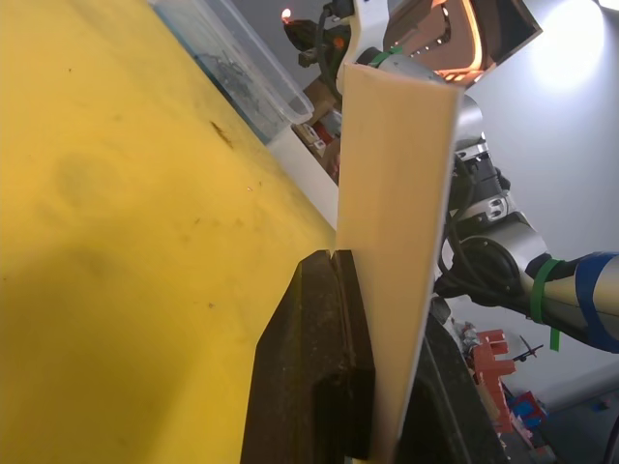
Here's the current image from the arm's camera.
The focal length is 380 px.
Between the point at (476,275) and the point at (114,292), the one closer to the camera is the point at (114,292).
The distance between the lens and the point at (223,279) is 20.6 cm.
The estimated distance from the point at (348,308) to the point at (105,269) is 12.2 cm.
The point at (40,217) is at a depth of 14.1 cm.
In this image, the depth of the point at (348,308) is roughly 6.5 cm.
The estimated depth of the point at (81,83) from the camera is 21.3 cm.
